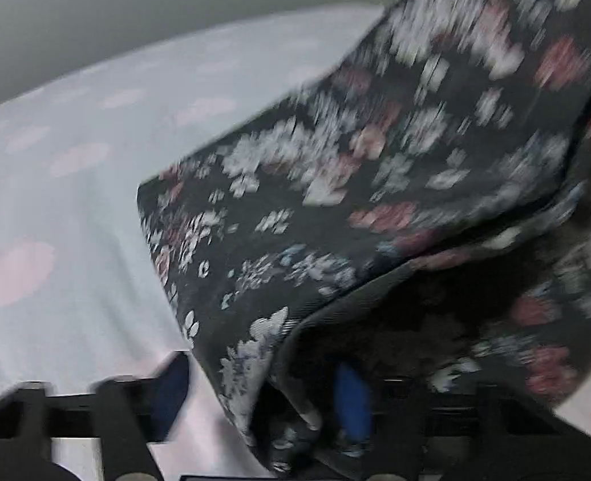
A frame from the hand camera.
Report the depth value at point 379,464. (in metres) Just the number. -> 0.07
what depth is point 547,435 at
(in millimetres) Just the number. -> 66
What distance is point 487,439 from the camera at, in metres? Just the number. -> 0.07
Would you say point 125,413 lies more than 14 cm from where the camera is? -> No.
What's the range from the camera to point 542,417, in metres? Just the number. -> 0.08
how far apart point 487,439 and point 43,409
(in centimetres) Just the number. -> 9
